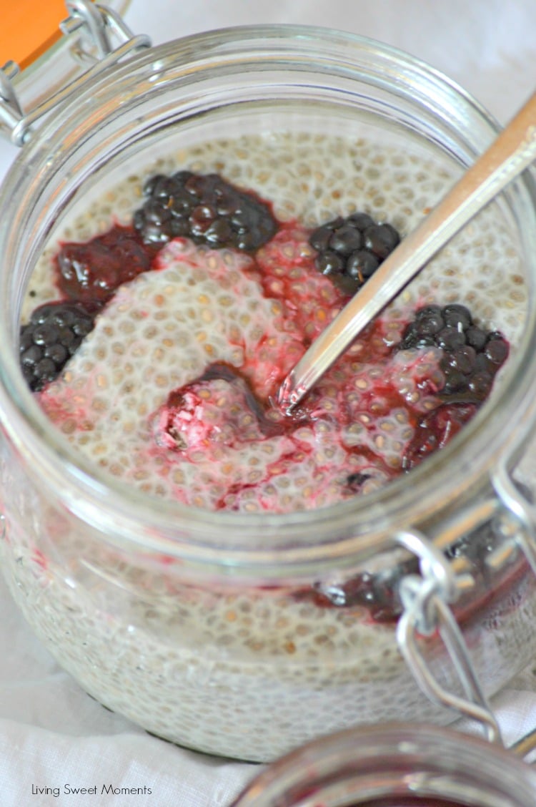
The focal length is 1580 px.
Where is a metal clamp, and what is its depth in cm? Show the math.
Pixel: (440, 619)
Edge pixels: (406, 531), (492, 742)
Apparent size = √((492 − 406)² + (742 − 531)²) = 228 px
Real size ≈ 3.3 cm
Distance from the camera = focal length × real size / apparent size = 1580 × 3.3 / 228 = 22.9 cm
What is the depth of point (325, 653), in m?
0.245
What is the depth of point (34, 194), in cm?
26.5
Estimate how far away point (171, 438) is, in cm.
26.6
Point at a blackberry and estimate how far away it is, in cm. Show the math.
Pixel: (203, 213)
Edge pixels: (144, 203), (276, 225)
Apparent size = √((276 − 144)² + (225 − 203)²) = 134 px
Real size ≈ 2.4 cm
Distance from the camera = focal length × real size / apparent size = 1580 × 2.4 / 134 = 28.3 cm
